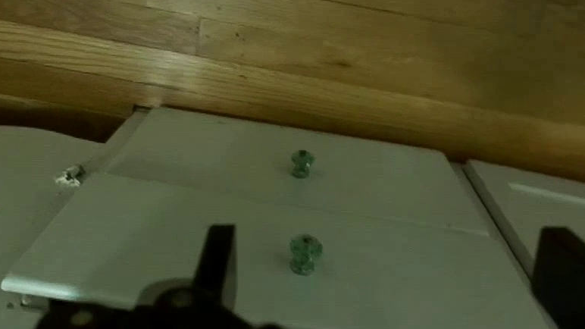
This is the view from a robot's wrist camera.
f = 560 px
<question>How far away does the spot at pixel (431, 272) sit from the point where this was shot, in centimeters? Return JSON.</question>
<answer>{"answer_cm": 53}</answer>
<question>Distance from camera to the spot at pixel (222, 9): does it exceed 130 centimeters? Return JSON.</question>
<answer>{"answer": false}</answer>
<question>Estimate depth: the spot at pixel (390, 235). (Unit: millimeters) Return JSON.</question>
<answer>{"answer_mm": 580}</answer>
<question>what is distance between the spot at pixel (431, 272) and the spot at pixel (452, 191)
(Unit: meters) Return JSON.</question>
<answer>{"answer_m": 0.21}</answer>
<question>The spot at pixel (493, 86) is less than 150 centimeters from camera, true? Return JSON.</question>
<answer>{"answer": true}</answer>
